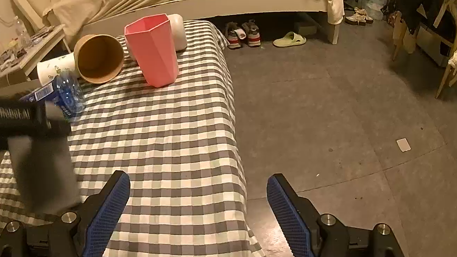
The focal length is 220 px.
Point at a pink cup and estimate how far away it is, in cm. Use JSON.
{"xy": [149, 40], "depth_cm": 25.8}
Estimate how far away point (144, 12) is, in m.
1.124
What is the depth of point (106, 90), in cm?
33.7
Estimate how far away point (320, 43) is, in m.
1.272
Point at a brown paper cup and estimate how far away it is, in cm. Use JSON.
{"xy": [99, 54], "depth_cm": 38.6}
